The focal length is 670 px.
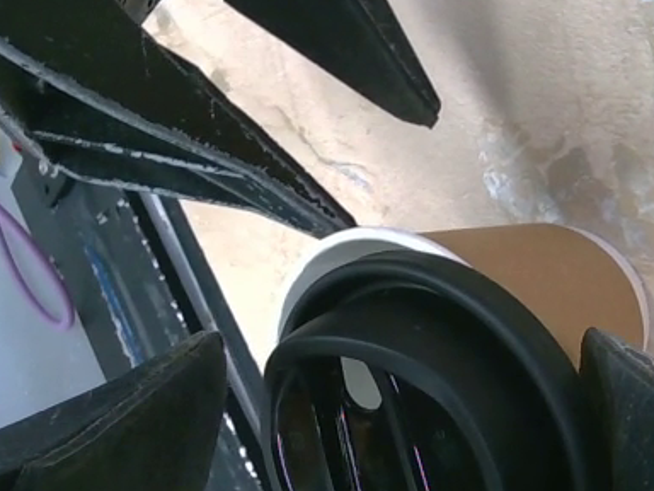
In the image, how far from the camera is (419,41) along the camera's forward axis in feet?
0.805

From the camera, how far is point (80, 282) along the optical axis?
463 mm

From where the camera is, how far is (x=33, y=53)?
0.110 metres

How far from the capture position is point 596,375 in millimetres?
127

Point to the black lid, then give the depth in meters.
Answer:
[428,478], 0.127 meters

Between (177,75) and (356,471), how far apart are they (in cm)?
8.9

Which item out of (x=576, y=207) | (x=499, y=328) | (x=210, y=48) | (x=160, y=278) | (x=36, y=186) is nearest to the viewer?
(x=499, y=328)

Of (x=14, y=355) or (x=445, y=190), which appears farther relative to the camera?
(x=14, y=355)

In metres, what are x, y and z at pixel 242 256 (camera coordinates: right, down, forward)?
(-0.042, 0.006, 0.346)

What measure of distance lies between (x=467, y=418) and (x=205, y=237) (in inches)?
10.60

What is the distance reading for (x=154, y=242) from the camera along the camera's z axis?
402mm

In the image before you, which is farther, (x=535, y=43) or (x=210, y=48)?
(x=210, y=48)

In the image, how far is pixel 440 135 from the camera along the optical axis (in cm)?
24.6

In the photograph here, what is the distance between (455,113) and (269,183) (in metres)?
0.110

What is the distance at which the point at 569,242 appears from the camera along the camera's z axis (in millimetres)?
195

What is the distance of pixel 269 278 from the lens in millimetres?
333

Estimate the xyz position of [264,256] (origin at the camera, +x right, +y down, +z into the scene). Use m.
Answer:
(-0.030, 0.006, 0.333)

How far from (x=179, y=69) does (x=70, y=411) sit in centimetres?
6.6
